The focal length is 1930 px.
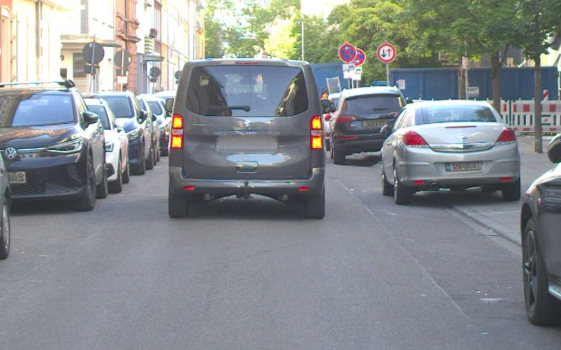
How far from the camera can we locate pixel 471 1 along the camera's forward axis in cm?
4954

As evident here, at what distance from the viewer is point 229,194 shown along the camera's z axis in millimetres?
21747

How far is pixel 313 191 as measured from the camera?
70.5 feet

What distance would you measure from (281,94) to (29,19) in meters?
30.5

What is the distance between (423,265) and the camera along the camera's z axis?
662 inches

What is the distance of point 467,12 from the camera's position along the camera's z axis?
167ft

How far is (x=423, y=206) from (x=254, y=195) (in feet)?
15.9

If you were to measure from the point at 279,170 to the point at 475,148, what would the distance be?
14.4ft

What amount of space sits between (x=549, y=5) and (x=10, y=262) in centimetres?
2655

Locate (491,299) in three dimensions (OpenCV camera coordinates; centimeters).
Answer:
(156, 92, 1431)

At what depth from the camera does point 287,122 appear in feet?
71.7

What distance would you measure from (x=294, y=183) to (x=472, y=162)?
14.6 ft

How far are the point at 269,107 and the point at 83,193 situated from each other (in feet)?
11.0

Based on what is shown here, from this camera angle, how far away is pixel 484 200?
89.2ft

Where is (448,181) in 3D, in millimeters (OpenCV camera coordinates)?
(2230, 84, 25678)

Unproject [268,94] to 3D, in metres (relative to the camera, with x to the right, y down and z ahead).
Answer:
(-0.14, -0.91, 21.88)

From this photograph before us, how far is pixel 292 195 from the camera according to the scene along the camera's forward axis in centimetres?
2179

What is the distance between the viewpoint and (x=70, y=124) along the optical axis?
25.0m
